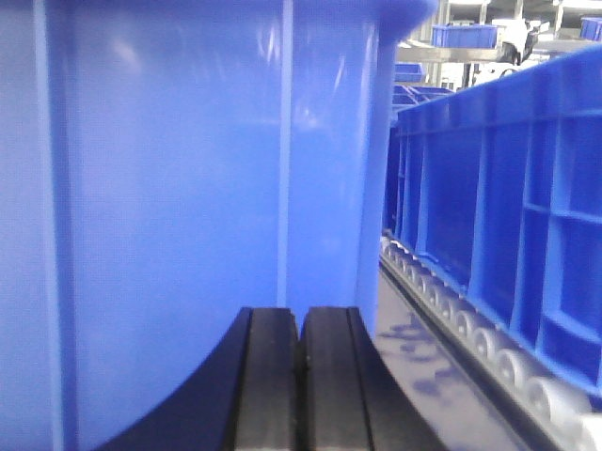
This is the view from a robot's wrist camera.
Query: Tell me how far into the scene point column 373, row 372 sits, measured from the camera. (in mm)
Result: Depth: 81 millimetres.
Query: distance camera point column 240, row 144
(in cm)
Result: Approximately 16.1 centimetres.
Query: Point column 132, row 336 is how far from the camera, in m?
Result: It's 0.175 metres away.
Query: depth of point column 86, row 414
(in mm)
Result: Close to 180 millimetres.
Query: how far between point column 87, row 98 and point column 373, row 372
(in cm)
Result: Just about 12.6 centimetres.
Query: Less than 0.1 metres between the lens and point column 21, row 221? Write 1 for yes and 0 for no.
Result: 0
